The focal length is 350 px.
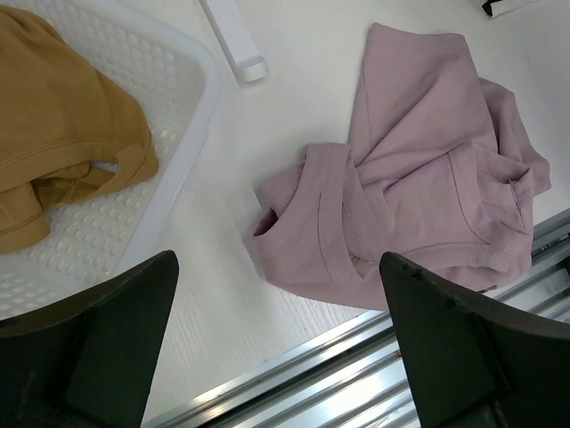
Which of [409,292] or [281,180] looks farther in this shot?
[281,180]

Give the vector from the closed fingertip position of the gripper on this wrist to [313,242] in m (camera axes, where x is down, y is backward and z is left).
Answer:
(0.005, -0.178, -0.028)

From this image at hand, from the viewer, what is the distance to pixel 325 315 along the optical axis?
354mm

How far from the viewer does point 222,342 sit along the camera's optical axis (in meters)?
0.336

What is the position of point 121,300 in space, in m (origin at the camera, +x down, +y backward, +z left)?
(0.024, -0.099, 0.047)

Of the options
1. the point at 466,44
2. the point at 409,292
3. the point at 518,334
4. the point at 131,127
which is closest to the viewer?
the point at 518,334

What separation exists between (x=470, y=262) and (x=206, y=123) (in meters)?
0.288

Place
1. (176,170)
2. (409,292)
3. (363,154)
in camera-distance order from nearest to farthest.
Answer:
(409,292)
(176,170)
(363,154)

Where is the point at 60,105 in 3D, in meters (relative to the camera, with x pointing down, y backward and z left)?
(-0.093, -0.288, 0.190)

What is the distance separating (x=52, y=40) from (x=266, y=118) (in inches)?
7.82

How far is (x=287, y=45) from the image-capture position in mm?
388

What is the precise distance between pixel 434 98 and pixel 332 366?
310 millimetres

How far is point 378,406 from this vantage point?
0.348m

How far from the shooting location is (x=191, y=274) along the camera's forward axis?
1.119ft

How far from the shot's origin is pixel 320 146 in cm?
35.4

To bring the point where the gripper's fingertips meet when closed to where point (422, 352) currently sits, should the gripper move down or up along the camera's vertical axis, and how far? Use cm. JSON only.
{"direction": "down", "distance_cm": 2.4}

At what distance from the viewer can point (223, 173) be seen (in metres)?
0.359

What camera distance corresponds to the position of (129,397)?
105 millimetres

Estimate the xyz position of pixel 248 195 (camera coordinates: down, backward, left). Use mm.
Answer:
(-22, -359, 40)

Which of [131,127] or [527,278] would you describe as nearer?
[131,127]

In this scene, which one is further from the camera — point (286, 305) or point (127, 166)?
point (286, 305)

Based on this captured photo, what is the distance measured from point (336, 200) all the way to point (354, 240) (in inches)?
1.66

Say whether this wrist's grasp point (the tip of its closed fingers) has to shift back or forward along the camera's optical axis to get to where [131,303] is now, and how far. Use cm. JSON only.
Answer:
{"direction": "back", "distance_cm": 4.4}

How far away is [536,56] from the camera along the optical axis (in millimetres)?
431

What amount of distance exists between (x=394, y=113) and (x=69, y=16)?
12.62 inches

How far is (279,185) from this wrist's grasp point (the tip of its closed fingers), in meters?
0.194

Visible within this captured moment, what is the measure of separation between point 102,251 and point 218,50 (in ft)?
0.794
